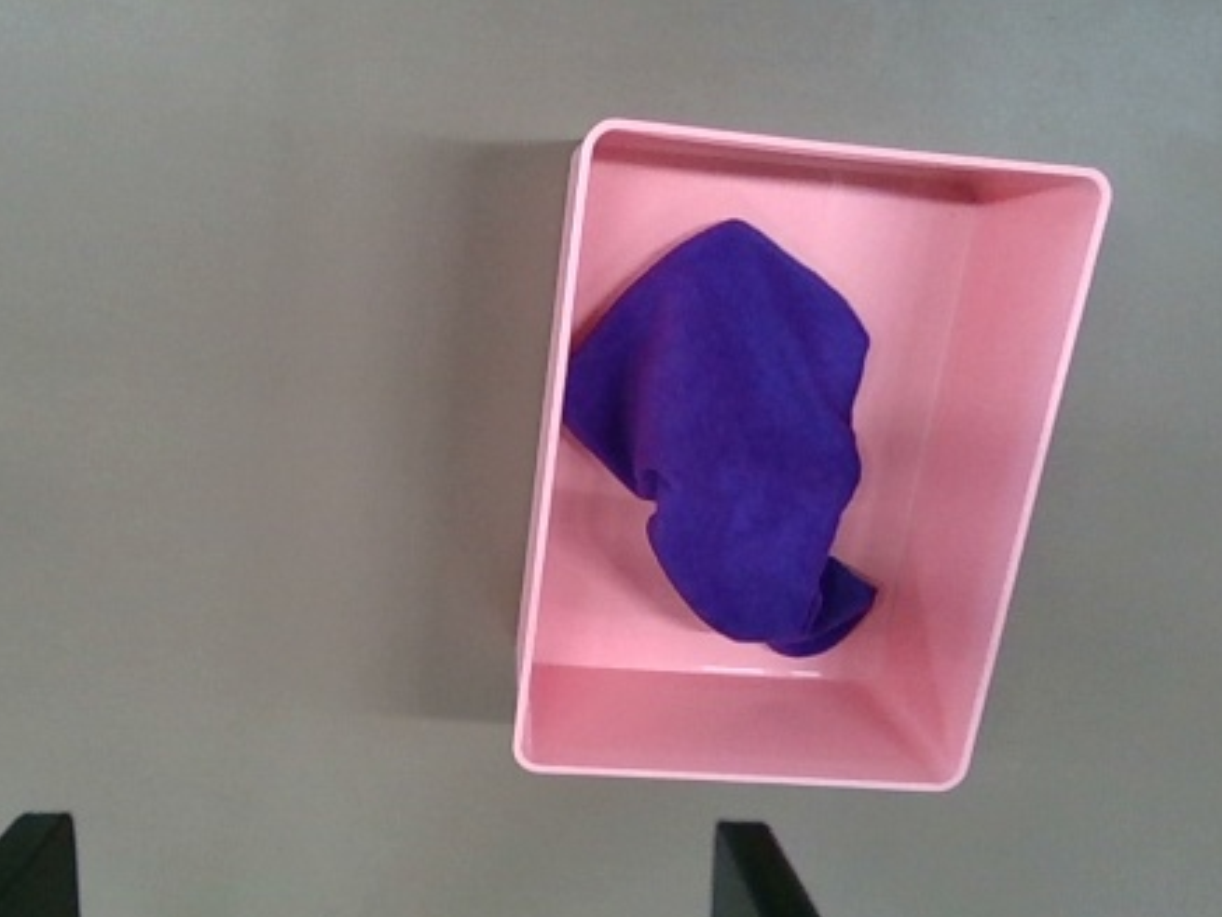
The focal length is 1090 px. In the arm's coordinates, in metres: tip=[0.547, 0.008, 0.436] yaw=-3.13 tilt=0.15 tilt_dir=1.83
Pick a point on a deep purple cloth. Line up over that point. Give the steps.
Deep purple cloth: pixel (714, 381)
Where the gripper would land: (416, 349)
Gap right in the image ~ 0.156 m
Gap up in the image ~ -0.016 m
Image right, in the arm's axes = (cos(yaw), sin(yaw)) = (cos(-3.13), sin(-3.13)) = (-1.000, -0.012)
Image up, in the arm's axes = (-sin(yaw), cos(yaw)) = (0.012, -1.000)
Move = gap right * image right + gap up * image up = 0.156 * (-1.000, -0.012) + (-0.016) * (0.012, -1.000) = (-0.156, 0.014) m
Goal = tip + move = (0.547, 0.008) + (-0.156, 0.014) = (0.391, 0.022) m
Distance to move = sqrt((-0.156)**2 + 0.014**2) = 0.157 m
Lined up before moving (within 0.02 m)? 0.157 >= 0.02, so no
